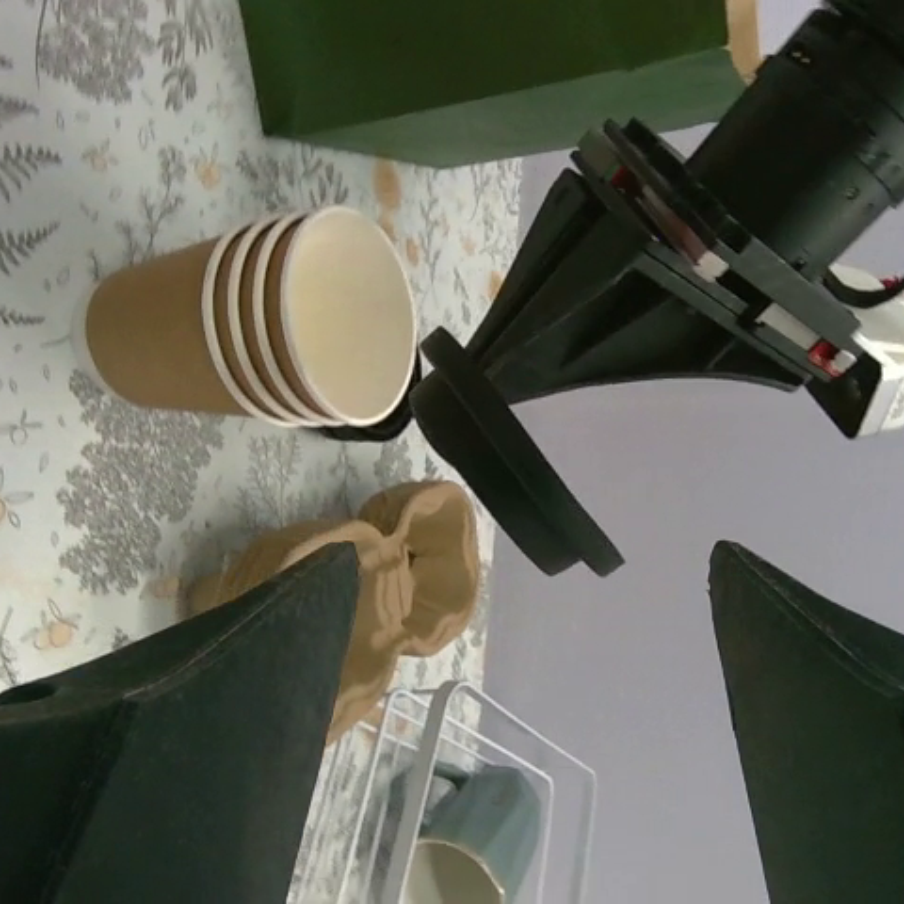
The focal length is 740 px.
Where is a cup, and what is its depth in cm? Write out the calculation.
Location: (338, 292)
Endpoints: (322, 211), (358, 426)
Apparent size = sqrt((358 - 322)**2 + (426 - 211)**2) = 218 px
Actual size ~ 8.4 cm
Distance from the camera = focal length * actual size / apparent size = 740 * 8.4 / 218 = 28.5 cm
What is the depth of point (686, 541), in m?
0.692
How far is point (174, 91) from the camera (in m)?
0.376
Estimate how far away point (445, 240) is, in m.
0.646
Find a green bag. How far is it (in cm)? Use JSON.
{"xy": [434, 83], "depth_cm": 39.0}
